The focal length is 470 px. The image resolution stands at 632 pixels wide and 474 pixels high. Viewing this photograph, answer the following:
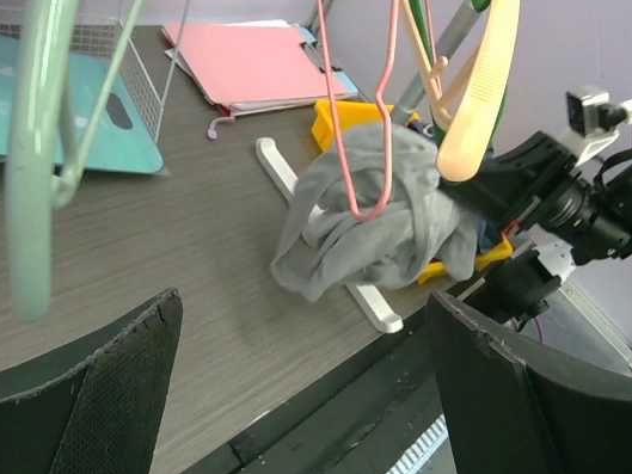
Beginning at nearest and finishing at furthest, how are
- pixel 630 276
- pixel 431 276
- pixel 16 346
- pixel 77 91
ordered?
pixel 16 346 → pixel 77 91 → pixel 431 276 → pixel 630 276

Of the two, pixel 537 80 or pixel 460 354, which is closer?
pixel 460 354

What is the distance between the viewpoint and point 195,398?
49.8 cm

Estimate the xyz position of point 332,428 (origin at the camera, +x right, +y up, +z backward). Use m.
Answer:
(0.019, -0.221, -0.540)

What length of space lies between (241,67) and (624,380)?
881 millimetres

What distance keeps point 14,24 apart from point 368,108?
0.592 meters

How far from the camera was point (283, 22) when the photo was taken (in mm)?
1046

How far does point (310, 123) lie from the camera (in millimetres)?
891

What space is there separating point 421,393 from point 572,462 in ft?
1.923

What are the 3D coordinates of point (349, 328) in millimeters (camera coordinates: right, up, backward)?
(46, -125, -637)

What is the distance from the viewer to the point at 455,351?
12.1 centimetres

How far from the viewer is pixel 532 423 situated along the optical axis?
8.1 cm

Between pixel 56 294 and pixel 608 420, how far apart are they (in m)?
0.546

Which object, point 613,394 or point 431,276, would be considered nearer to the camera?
point 613,394

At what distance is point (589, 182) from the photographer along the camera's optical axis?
0.496 metres

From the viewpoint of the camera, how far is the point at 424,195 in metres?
0.478

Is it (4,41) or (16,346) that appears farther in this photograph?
(4,41)

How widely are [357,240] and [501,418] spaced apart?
38.8cm

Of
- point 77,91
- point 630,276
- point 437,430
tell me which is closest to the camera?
point 437,430

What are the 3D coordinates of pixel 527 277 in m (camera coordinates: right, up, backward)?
(0.298, -0.057, -0.654)

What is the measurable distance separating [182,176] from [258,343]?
0.896ft

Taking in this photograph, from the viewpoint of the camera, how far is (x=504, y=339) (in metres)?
0.101

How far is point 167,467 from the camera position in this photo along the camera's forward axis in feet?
1.467
